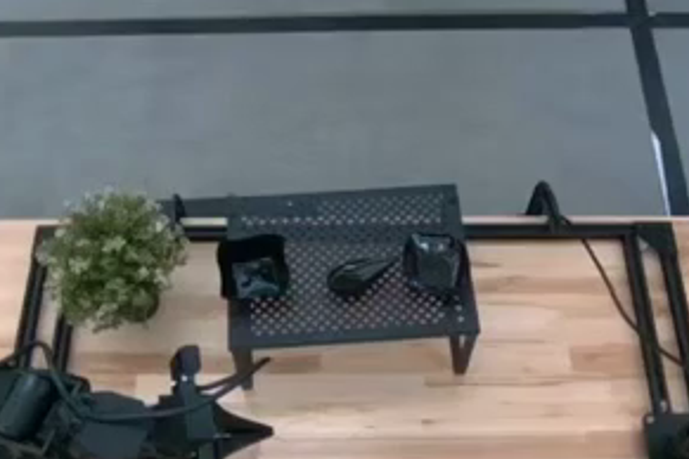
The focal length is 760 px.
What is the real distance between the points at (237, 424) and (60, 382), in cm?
17.9
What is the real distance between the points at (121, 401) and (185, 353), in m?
0.13
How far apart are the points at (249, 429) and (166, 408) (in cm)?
11.1
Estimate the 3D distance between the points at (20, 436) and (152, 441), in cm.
11.7
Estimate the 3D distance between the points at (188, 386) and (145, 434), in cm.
6.8
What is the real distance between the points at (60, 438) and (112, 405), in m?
0.07
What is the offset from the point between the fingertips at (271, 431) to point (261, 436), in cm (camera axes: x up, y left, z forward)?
-0.3, 0.8, -1.5
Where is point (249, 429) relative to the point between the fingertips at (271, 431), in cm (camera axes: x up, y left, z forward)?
0.4, 2.1, -1.0
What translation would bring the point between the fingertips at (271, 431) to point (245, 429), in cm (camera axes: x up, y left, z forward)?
0.4, 2.6, -1.1
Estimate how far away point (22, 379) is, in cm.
69.0
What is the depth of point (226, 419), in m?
0.77
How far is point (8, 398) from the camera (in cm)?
68.2
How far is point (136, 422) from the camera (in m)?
0.65
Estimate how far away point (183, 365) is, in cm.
76.2
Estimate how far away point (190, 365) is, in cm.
76.0
